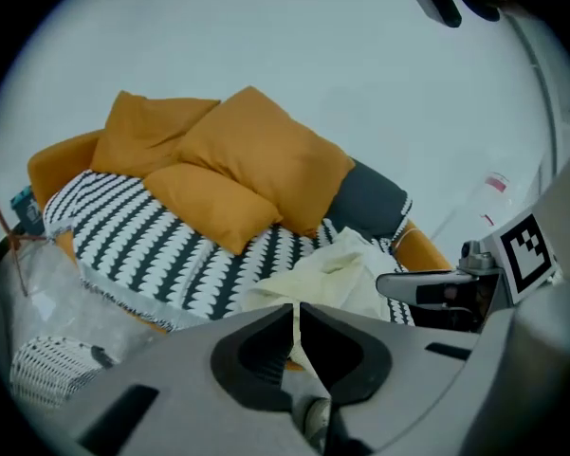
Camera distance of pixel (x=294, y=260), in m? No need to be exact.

About 0.34 meters.

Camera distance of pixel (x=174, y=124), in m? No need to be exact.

About 0.38 meters.

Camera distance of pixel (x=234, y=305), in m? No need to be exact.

About 0.22 meters.

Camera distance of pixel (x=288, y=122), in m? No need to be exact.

About 0.41 meters.

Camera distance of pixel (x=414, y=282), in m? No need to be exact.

About 0.11 meters.

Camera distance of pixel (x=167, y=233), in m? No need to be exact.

About 0.28 meters.

